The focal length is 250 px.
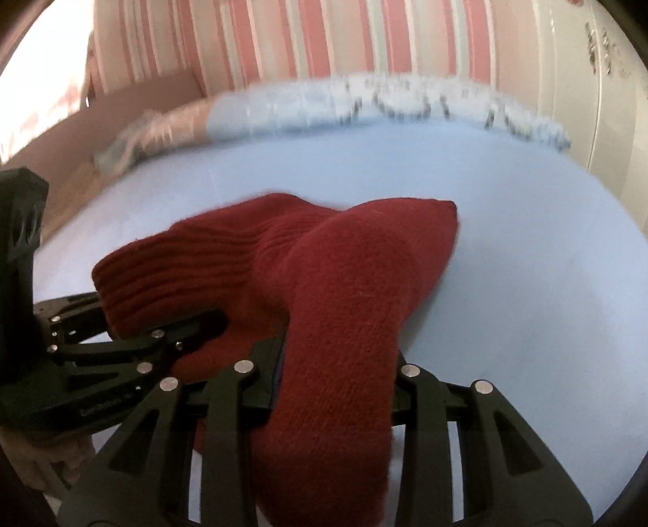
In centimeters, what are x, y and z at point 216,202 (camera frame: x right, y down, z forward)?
(-19.4, -10.3, 41.6)

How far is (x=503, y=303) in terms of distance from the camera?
0.186 m

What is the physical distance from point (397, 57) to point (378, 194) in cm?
144.6

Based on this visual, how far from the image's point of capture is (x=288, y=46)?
1230 millimetres

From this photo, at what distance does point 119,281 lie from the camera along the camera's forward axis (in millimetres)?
107

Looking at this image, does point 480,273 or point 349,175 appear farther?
point 349,175

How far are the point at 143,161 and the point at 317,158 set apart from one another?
3.834 feet

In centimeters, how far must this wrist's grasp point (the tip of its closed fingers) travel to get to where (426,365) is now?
9.1

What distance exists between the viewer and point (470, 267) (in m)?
0.224

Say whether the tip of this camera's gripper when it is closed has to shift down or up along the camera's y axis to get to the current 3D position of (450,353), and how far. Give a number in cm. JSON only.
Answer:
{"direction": "down", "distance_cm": 3.5}

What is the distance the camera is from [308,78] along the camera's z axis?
138.2cm

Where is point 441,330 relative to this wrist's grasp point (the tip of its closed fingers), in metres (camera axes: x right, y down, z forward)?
(0.093, 0.020, 0.052)

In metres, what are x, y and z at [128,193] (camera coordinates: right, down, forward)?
(-0.656, -0.222, 0.630)

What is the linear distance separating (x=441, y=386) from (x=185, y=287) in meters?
0.136

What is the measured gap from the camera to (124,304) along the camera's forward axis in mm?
106

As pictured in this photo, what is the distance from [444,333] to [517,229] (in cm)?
20.3

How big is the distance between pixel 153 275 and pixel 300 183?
0.334m

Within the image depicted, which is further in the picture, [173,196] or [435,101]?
[435,101]

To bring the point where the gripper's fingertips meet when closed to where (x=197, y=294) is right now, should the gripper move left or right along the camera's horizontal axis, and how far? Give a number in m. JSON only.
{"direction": "left", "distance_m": 0.074}

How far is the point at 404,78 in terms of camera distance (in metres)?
0.719

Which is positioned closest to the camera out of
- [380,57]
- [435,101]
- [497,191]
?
[497,191]

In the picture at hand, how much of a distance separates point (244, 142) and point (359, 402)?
2.772 feet

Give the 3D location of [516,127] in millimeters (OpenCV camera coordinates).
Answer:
(582, -401, 511)

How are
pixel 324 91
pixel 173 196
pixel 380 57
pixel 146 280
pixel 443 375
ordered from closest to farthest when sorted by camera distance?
pixel 146 280 → pixel 443 375 → pixel 173 196 → pixel 324 91 → pixel 380 57

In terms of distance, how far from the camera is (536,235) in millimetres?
242

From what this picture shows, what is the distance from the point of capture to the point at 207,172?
0.570 metres

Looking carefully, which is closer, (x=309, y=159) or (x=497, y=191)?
(x=497, y=191)
